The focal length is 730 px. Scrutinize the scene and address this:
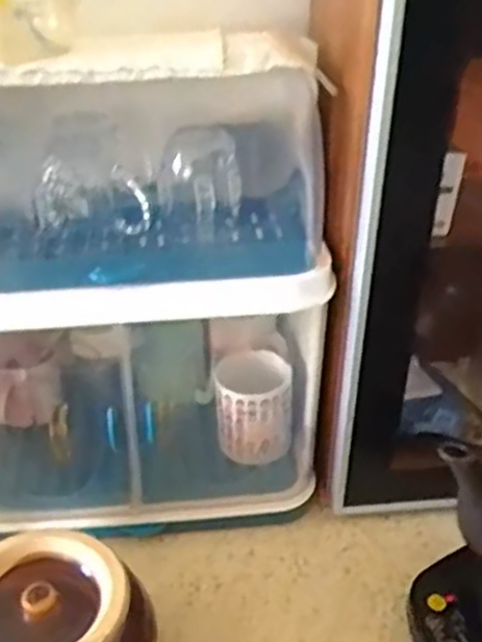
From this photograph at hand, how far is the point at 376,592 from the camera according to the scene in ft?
2.350

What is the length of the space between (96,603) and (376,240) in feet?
1.192

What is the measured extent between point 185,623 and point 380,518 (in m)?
0.237

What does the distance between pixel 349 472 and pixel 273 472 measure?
87 mm

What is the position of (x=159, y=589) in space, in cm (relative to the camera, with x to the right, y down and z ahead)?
(-7.9, 26.1, 70.2)

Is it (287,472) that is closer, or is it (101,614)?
(101,614)

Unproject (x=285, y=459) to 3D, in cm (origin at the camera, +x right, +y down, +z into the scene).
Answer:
(4.8, 14.9, 79.1)

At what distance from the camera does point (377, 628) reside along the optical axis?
0.683 metres

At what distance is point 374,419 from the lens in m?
0.719

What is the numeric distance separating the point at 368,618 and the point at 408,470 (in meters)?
0.158

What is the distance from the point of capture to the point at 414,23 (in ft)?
1.702

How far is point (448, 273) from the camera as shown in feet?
2.677

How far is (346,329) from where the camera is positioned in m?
0.684

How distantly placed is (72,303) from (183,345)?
0.230 m

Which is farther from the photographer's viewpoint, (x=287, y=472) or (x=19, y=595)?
(x=287, y=472)

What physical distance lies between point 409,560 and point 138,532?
10.87 inches

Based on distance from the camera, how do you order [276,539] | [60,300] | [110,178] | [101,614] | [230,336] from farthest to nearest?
[230,336] → [276,539] → [110,178] → [60,300] → [101,614]

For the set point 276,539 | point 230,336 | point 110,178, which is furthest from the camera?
point 230,336

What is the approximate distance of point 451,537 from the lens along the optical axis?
76.2 centimetres

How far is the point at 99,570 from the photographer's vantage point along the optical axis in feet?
1.850

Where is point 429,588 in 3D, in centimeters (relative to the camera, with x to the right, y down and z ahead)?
(17.0, 24.3, 67.1)

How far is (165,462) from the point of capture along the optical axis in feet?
2.567
